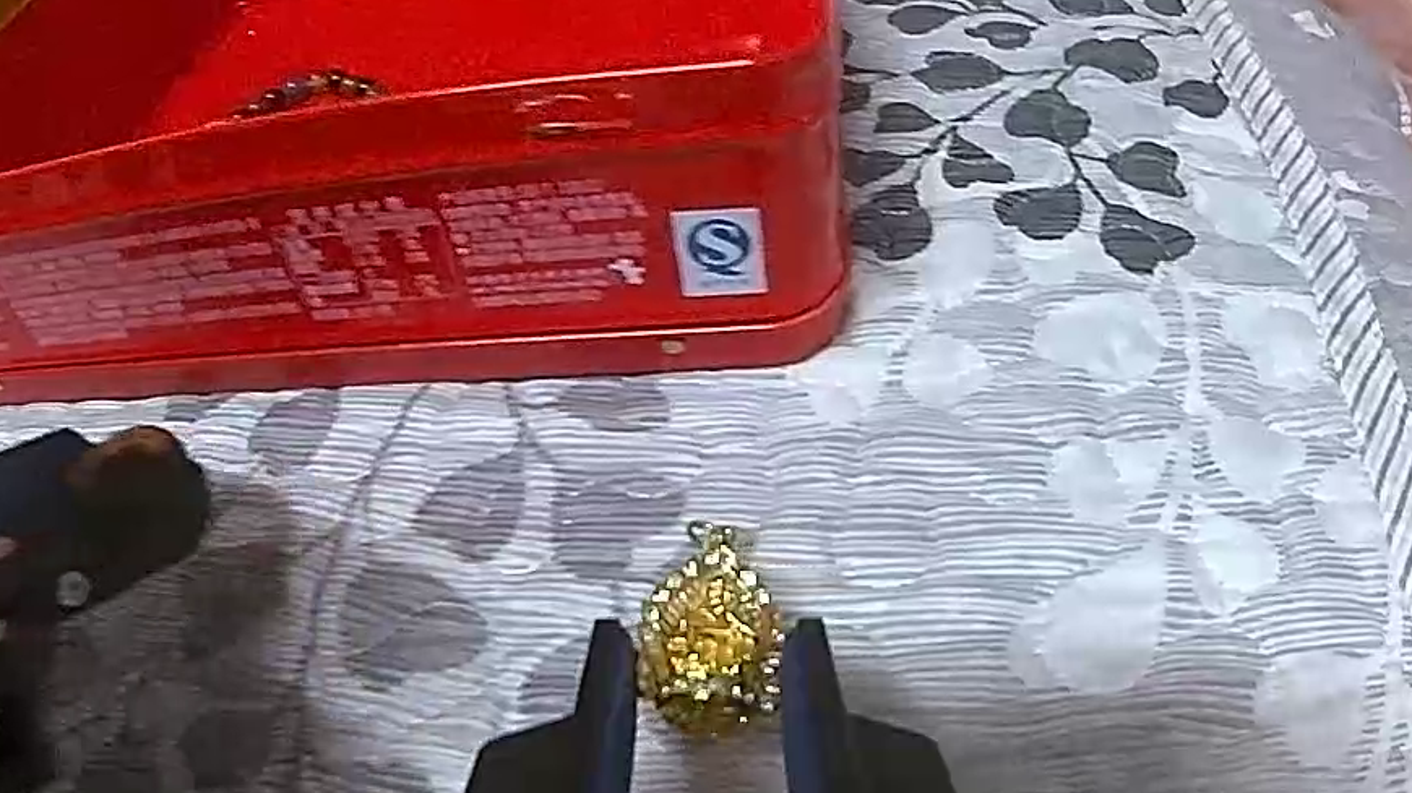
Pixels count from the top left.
With the camera at the origin and axes x right, y down, z forward, what are the coordinates of the gold pendant in m? [0.000, 0.028, 0.123]
